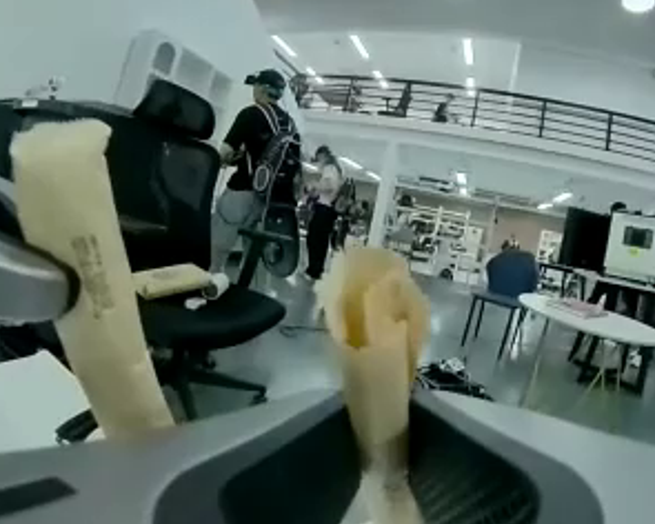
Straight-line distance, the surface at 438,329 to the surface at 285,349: 1.42 m.
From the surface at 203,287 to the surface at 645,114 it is 7.13 m.
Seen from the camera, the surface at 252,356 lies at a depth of 1.81 m.
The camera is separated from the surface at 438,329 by 2.75 m.
